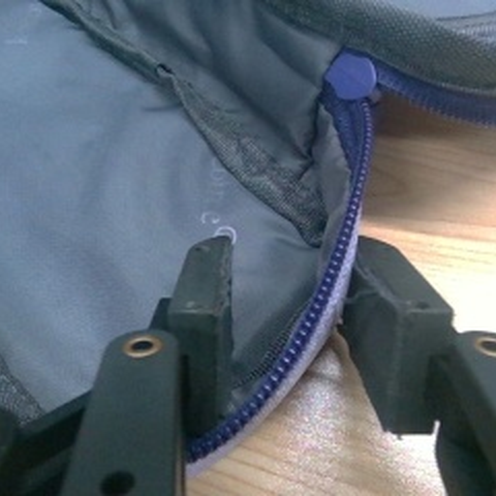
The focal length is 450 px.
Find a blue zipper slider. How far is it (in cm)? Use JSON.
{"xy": [352, 73], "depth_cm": 10.7}
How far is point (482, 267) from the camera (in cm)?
12.2
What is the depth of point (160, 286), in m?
0.101
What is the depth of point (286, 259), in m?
0.118
